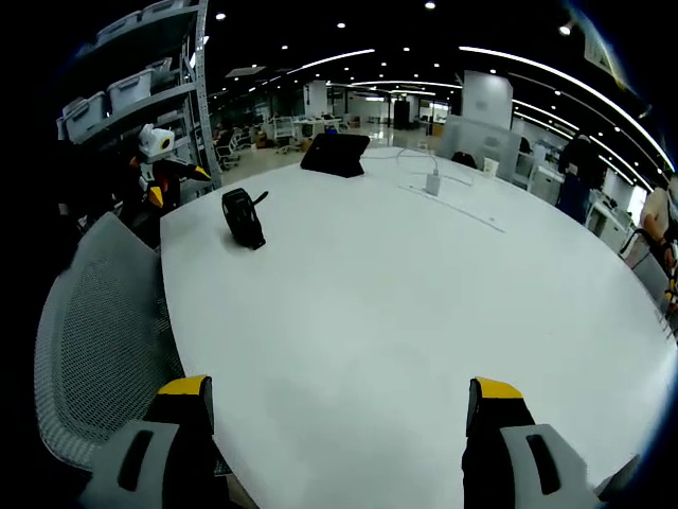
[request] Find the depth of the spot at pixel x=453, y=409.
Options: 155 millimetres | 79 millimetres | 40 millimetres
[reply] 155 millimetres
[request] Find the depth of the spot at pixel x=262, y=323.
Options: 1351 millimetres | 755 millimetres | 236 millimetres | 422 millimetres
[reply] 236 millimetres
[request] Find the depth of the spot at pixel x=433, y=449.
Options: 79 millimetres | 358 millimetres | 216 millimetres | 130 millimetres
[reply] 130 millimetres
